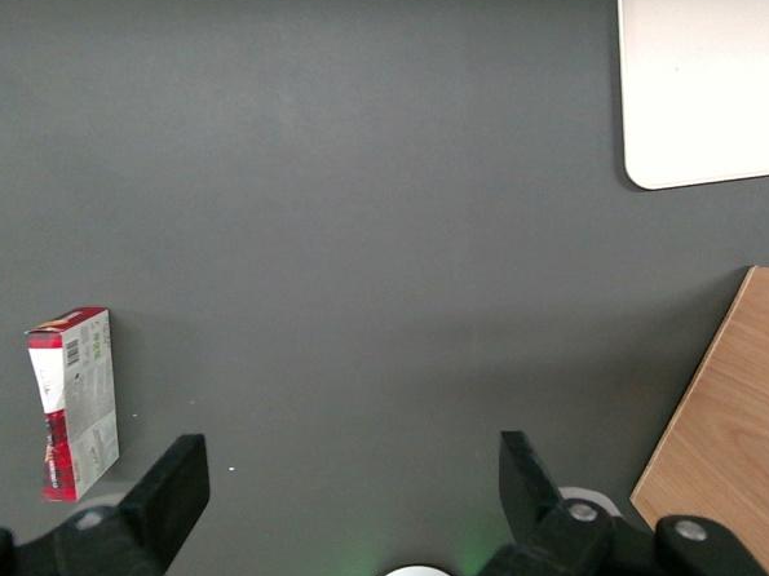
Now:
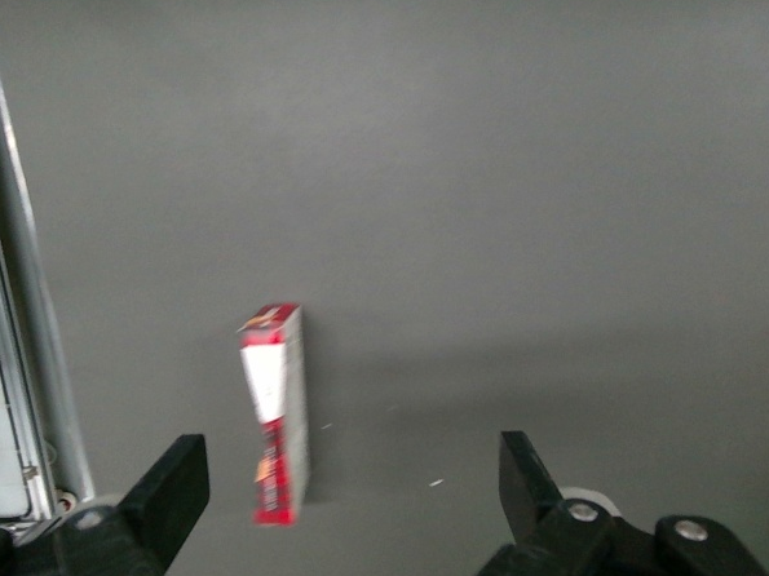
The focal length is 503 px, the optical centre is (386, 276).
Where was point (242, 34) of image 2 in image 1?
[47, 62]
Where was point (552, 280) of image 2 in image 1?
[328, 299]
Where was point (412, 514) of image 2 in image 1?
[211, 495]
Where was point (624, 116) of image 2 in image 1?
[391, 159]
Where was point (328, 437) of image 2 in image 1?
[136, 425]
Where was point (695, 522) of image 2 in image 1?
on the gripper
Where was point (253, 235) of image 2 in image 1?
[64, 245]
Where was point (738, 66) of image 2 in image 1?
[490, 121]
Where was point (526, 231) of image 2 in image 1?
[305, 255]
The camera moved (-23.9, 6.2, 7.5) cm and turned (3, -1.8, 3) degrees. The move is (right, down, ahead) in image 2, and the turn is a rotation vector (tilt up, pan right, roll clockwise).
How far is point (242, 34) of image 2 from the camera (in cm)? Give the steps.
In image 1: (47, 62)
Lens distortion: small
With the camera's turn undone = (47, 62) rotated by (-3, 1.8, -3) degrees = (66, 113)
Shift in x = 66 - 242 = -176 px
Pixels from centre = 66 - 386 = -320 px
Depth = (focal length · move right - pixels from centre · move ahead) / shift = (503 · (-23.9) - (-320) · 7.5) / (-176) = (-12021.7 - (-2400)) / (-176) = -9621.7 / (-176) = 54.7 cm
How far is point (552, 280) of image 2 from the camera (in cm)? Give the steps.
In image 1: (328, 299)
Lens distortion: small
With the camera's turn undone = (328, 299) rotated by (-3, 1.8, -3) degrees = (346, 328)
Shift in x = 346 - 552 = -206 px
Pixels from centre = 346 - 386 = -40 px
Depth = (focal length · move right - pixels from centre · move ahead) / shift = (503 · (-23.9) - (-40) · 7.5) / (-206) = (-12021.7 - (-300)) / (-206) = -11721.7 / (-206) = 56.9 cm
